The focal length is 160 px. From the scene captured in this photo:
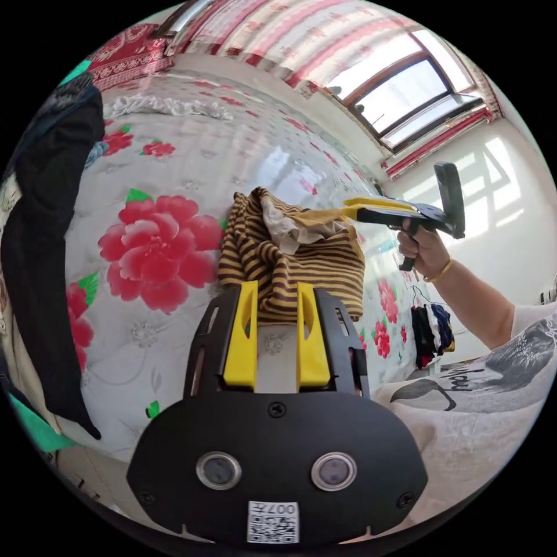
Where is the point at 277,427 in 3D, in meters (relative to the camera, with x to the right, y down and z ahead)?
(-0.001, 0.047, 0.040)

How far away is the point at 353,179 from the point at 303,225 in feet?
3.643

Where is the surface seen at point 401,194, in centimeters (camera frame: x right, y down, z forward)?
(140.7, -101.6, 139.2)

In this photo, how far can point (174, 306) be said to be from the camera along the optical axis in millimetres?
184

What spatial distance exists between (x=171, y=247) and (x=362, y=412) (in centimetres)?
26.7

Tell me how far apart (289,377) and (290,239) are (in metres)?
0.216

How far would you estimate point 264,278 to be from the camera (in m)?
0.221

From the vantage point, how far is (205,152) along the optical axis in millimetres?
302

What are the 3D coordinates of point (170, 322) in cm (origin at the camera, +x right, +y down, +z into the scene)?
(-13.9, 5.1, 17.5)

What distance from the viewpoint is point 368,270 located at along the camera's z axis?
0.547 m

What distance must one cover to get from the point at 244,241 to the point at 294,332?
0.549ft

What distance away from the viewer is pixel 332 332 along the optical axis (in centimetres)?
8.1

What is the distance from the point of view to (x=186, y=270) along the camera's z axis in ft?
0.680

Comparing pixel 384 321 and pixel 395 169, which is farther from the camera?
pixel 395 169

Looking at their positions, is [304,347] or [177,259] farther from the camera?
[177,259]

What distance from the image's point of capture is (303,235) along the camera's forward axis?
263 mm

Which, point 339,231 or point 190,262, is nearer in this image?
point 190,262

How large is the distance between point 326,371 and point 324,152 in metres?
1.238

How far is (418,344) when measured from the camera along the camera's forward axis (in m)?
0.665

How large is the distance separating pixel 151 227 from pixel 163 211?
0.037 metres

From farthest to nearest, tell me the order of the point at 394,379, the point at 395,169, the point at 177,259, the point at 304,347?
1. the point at 395,169
2. the point at 394,379
3. the point at 177,259
4. the point at 304,347

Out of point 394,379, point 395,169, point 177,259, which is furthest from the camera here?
point 395,169

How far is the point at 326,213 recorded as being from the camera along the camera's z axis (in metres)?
0.284
